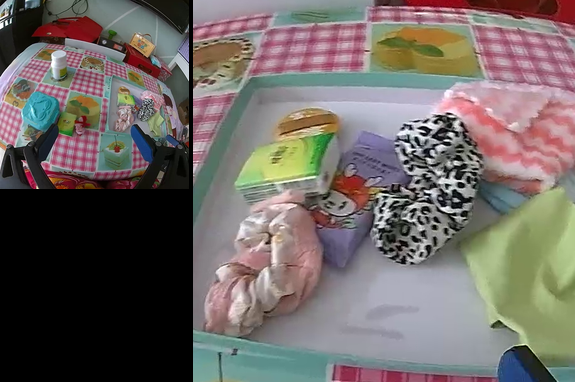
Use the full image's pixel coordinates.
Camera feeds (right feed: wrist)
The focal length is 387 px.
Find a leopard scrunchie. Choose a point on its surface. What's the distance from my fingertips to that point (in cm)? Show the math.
Where the fingertips would meet: pixel (337, 339), depth ~ 12.9 cm
Leopard scrunchie: pixel (422, 193), depth ~ 23.5 cm
Ahead = object depth - fingertip depth = 23.5 - 12.9 = 10.6 cm
Right of the fingertips ~ 5.4 cm
Down from the fingertips ~ -6.1 cm
Straight-line distance = sqrt(ahead**2 + right**2 + down**2) = sqrt(10.6**2 + 5.4**2 + (-6.1)**2) = 13.4 cm
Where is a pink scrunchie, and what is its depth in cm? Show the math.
Pixel: (265, 268)
Opposite edges: (235, 336), (304, 205)
Size in pixels = sqrt((304 - 235)**2 + (336 - 205)**2) = 148 px
Real size ~ 8.9 cm
Distance from the camera = focal length * real size / size in pixels = 387 * 8.9 / 148 = 23.3 cm
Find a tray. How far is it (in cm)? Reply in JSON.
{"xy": [228, 143], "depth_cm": 29.9}
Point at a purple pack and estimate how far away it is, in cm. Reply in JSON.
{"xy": [360, 193], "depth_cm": 25.1}
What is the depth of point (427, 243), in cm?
21.1
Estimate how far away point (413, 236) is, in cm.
22.5
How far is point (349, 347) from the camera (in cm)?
21.6
